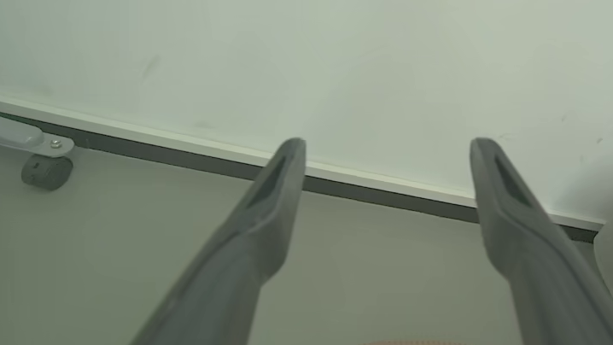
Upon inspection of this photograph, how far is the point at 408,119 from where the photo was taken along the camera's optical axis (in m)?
0.668

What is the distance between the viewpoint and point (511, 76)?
0.592m

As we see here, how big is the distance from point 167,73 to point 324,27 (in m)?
0.258

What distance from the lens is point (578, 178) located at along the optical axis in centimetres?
69.8

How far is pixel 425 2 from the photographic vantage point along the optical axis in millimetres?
542

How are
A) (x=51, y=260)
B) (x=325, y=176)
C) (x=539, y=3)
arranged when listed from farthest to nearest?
(x=325, y=176) → (x=51, y=260) → (x=539, y=3)

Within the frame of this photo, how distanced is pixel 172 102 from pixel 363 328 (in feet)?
1.520

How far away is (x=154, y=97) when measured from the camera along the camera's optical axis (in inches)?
27.71

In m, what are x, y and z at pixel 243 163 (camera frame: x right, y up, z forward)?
(-0.107, 0.017, 0.767)

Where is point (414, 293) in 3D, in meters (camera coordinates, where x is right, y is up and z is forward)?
(0.178, -0.199, 0.671)

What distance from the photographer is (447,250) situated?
2.438 ft

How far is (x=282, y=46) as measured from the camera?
616 mm

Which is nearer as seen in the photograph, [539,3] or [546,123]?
[539,3]

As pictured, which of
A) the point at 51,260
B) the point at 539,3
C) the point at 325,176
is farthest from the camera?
the point at 325,176

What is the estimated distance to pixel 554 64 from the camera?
1.864 ft

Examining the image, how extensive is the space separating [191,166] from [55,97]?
236 mm

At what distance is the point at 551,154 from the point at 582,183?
104 mm

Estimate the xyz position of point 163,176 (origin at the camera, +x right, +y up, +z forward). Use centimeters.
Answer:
(-24.1, -0.5, 76.8)

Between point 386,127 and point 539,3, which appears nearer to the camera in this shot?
point 539,3

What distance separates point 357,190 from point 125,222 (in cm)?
38.2

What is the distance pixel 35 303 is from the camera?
58.1cm

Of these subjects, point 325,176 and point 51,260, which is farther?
point 325,176

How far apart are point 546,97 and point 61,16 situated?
0.745 meters
